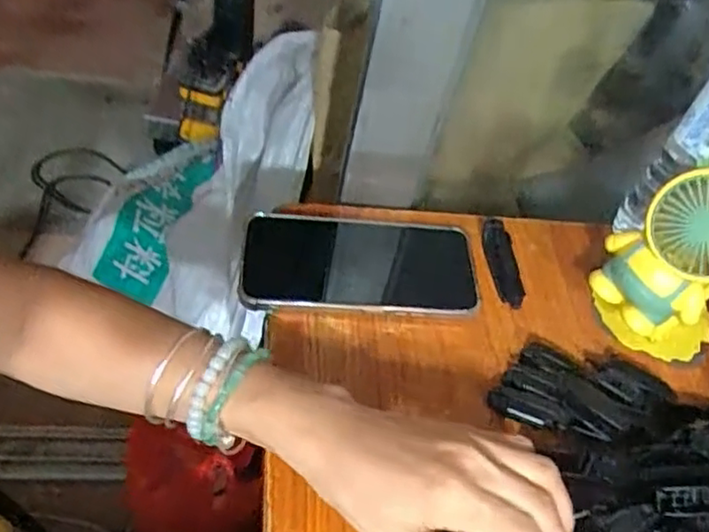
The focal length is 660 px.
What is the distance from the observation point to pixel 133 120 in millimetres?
1335

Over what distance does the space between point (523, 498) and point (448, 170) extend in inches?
19.00

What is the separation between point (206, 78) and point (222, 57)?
10.6cm

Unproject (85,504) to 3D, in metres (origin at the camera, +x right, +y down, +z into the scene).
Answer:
(-0.360, 0.319, 0.879)

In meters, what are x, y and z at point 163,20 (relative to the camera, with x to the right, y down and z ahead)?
(-0.475, -0.609, 1.630)

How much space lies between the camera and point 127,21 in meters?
1.57

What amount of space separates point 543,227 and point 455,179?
0.23 metres

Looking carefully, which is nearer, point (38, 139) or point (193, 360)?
point (193, 360)

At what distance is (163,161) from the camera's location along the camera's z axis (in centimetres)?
119.0

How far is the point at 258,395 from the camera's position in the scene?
335 mm

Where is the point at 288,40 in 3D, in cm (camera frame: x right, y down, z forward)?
(-6.6, -22.6, 65.7)

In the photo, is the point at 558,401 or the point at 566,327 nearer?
the point at 558,401

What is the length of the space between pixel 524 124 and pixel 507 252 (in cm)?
26.1

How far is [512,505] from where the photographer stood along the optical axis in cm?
29.9

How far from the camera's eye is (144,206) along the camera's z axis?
836 millimetres

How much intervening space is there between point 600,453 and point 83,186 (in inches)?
44.24

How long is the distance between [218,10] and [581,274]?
0.94 meters

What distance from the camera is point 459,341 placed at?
0.46 meters

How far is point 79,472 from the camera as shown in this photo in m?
0.90

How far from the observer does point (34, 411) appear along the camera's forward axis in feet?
3.07

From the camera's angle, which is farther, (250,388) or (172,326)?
(172,326)

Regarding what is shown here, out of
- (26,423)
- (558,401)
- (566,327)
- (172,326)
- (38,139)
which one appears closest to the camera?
(172,326)

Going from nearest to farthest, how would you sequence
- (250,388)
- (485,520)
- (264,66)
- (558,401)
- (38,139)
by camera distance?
(485,520) → (250,388) → (558,401) → (264,66) → (38,139)
